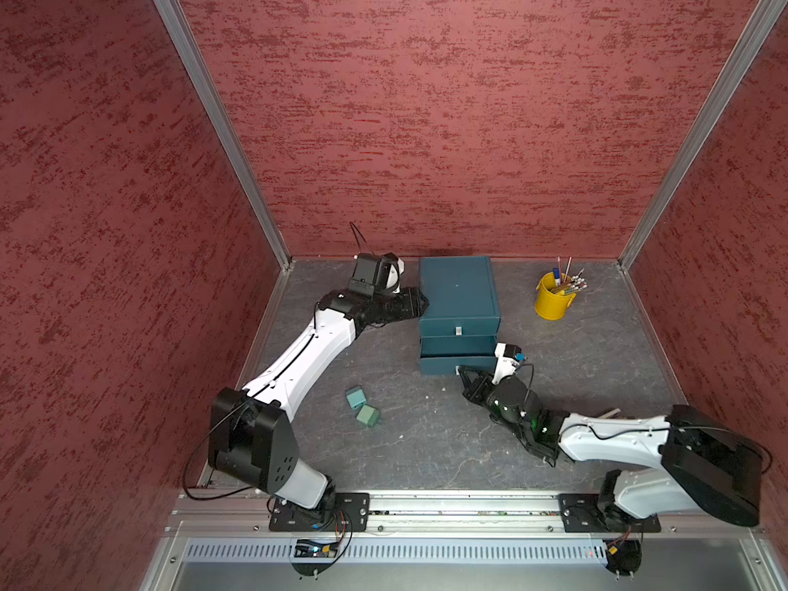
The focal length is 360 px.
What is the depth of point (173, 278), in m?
0.750
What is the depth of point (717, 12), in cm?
73.2
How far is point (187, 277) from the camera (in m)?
0.797
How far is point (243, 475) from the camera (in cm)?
44.1
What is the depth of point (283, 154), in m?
0.971
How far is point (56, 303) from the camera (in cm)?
52.5
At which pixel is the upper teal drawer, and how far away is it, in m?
(439, 326), 0.828 m
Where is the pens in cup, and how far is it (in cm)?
(570, 283), 94.9 cm
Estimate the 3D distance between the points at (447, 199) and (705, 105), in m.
0.681
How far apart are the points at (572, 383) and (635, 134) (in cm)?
67.3
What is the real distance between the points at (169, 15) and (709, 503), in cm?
123.6
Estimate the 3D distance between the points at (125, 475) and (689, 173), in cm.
143.5
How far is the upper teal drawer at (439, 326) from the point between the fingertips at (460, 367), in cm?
10.7
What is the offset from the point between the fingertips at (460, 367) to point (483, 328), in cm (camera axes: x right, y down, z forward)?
5.4, -8.9, 1.2
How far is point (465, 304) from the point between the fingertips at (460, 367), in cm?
14.7
